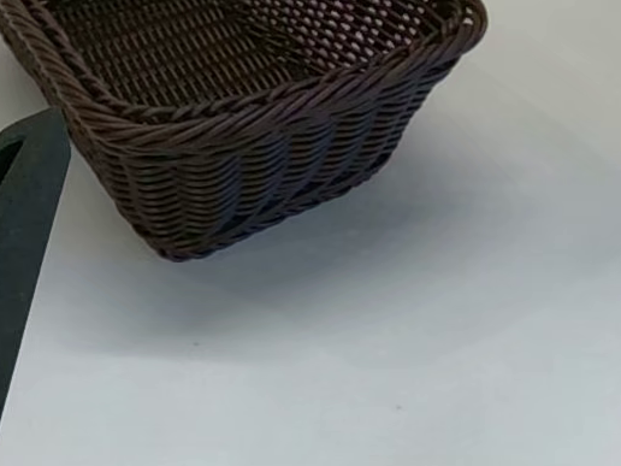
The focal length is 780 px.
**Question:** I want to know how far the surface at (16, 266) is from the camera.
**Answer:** The surface at (16, 266) sits about 10.1 centimetres away.

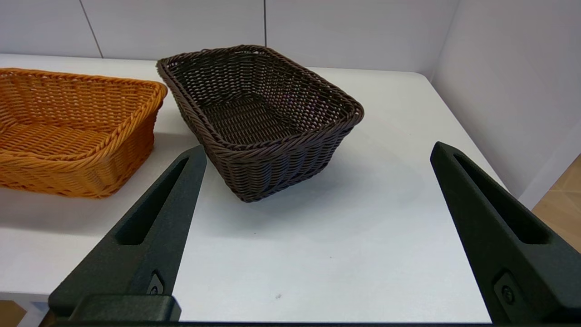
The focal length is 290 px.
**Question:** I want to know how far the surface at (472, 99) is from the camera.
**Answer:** The surface at (472, 99) sits about 56.5 centimetres away.

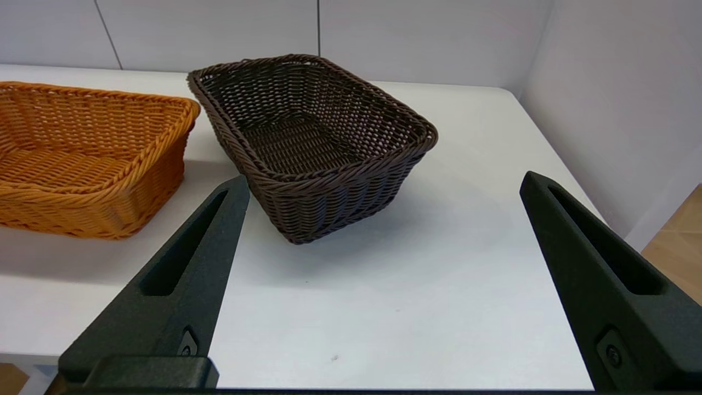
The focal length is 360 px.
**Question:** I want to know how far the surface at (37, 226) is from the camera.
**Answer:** The surface at (37, 226) sits about 37.0 centimetres away.

